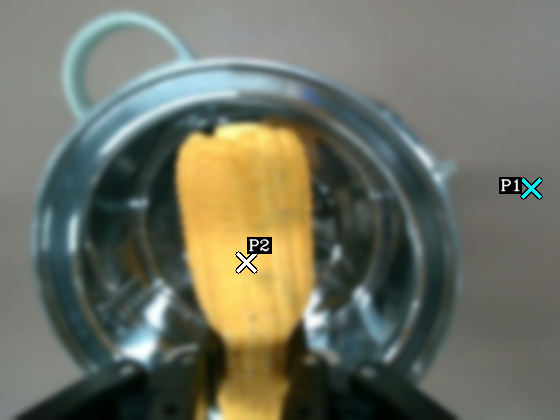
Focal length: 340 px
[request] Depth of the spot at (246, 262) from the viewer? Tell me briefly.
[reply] Looks like 11.9 cm.
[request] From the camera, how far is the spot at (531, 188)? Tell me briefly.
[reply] Roughly 29.1 cm.
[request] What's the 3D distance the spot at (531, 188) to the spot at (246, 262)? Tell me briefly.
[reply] About 28.9 cm.
